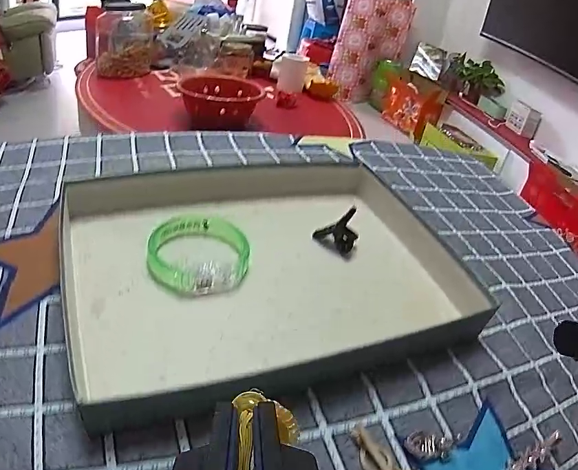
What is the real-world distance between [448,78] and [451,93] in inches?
6.93

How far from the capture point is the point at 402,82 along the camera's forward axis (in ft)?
7.734

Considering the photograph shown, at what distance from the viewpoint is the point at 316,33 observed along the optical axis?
117.55 inches

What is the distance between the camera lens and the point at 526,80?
2012 mm

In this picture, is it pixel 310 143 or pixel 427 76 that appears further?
pixel 427 76

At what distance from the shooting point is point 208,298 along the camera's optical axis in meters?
0.278

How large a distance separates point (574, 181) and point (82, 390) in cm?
202.9

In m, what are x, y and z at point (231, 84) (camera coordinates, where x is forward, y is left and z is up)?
(0.896, 0.119, 0.335)

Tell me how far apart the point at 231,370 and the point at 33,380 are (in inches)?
4.68

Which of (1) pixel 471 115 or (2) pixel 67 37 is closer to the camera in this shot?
(1) pixel 471 115

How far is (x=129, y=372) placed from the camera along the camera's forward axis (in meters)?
0.219

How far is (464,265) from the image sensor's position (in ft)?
1.065

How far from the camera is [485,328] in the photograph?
0.320m

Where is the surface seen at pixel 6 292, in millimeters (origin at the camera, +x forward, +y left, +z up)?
(249, 197, -33)

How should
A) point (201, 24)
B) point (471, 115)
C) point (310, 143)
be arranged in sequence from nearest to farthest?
point (310, 143)
point (201, 24)
point (471, 115)

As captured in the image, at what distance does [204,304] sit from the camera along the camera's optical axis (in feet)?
0.893

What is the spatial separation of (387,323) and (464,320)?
5.7 centimetres

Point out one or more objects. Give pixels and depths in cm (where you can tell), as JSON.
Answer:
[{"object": "beige clip", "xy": [382, 468], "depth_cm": 20.2}, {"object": "black hair clip", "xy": [336, 236], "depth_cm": 35.6}, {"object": "shallow grey-green tray", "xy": [283, 379], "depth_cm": 21.8}, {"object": "green bangle", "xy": [199, 262]}]
